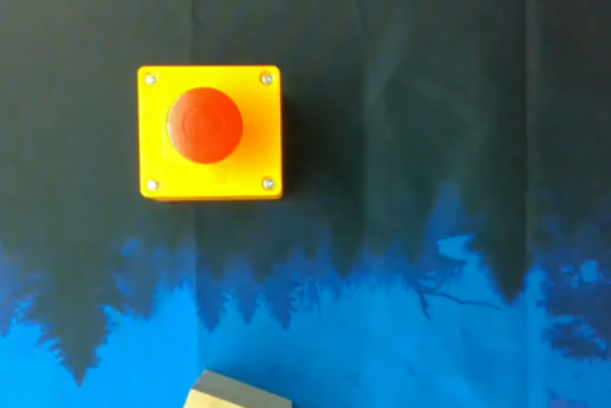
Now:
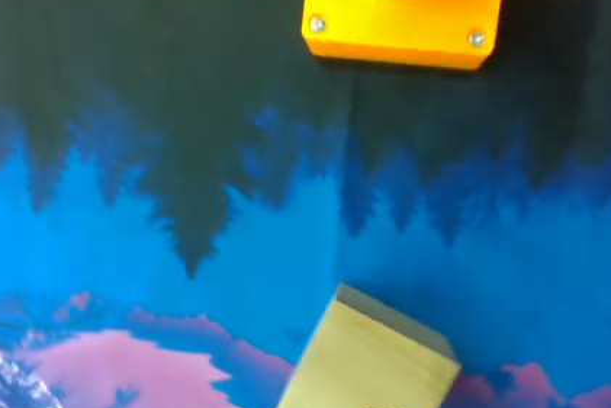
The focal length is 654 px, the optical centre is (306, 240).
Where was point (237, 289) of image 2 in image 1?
[120, 388]
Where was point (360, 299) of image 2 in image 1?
[217, 382]
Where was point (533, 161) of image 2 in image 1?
[338, 257]
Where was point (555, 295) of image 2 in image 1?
[369, 356]
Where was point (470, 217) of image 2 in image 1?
[298, 304]
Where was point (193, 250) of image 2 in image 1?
[80, 362]
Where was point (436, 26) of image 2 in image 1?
[238, 178]
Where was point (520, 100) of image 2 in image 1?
[321, 213]
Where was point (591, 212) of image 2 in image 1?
[385, 289]
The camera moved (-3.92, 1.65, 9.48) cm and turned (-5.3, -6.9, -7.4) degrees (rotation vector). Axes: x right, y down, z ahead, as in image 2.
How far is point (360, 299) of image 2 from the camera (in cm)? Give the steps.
Same point in image 1: (217, 382)
Lens distortion: small
With the camera's turn undone = (217, 382) rotated by (5.3, 6.9, 7.4) degrees = (284, 311)
Shift in x = 284 - 360 = -76 px
Pixels from centre = 284 - 306 = -22 px
Depth = (focal length * move right - pixels from centre * move ahead) / shift = (654 * (-3.92) - (-22) * 9.48) / (-76) = (-2563.68 - (-208.56)) / (-76) = -2355.12 / (-76) = 31.0 cm
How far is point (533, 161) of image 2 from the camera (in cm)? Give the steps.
Same point in image 1: (338, 257)
Lens distortion: small
With the camera's turn undone = (338, 257) rotated by (5.3, 6.9, 7.4) degrees = (419, 206)
Shift in x = 419 - 533 = -114 px
Pixels from centre = 419 - 306 = 113 px
Depth = (focal length * move right - pixels from centre * move ahead) / shift = (654 * (-3.92) - 113 * 9.48) / (-114) = (-2563.68 - 1071.24) / (-114) = -3634.92 / (-114) = 31.9 cm
